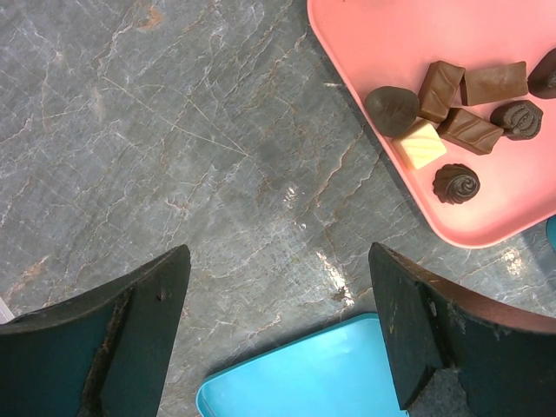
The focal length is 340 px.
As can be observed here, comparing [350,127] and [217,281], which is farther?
[217,281]

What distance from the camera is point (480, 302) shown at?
0.274ft

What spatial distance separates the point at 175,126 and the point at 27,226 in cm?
16.6

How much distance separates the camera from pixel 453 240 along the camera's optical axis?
0.24 m

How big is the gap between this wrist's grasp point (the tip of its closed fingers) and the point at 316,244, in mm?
119

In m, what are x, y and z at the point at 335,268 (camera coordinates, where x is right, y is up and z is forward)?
(0.041, -0.045, 0.267)

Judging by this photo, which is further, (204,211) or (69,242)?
(69,242)

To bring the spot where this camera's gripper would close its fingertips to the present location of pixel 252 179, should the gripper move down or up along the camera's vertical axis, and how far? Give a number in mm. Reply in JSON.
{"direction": "up", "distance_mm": 42}

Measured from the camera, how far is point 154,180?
0.27m

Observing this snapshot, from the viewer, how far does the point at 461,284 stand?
0.26 meters

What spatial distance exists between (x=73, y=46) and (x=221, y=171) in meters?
0.15

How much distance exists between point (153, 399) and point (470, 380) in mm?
91

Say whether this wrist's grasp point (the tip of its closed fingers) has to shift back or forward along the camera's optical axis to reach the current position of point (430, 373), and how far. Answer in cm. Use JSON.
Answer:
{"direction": "back", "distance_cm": 6.0}

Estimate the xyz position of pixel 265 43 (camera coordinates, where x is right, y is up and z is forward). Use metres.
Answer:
(-0.012, 0.118, 0.239)

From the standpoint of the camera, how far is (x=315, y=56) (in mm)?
237

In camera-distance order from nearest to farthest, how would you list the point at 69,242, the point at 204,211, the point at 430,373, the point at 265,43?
the point at 430,373 → the point at 265,43 → the point at 204,211 → the point at 69,242

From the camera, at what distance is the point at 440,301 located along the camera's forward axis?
3.32 inches

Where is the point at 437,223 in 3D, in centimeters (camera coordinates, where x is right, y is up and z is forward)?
(11.0, -1.0, 24.2)

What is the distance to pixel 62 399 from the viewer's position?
0.07 metres

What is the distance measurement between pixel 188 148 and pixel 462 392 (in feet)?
0.78

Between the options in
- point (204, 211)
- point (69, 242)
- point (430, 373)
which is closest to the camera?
point (430, 373)

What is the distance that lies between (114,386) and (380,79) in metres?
0.23

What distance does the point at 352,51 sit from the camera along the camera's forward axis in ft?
0.76

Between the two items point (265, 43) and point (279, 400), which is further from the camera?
point (279, 400)

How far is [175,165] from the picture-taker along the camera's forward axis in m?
0.27

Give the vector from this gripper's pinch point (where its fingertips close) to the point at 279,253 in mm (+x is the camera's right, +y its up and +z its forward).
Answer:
(-1, -16, 121)

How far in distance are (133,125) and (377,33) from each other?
0.19 metres
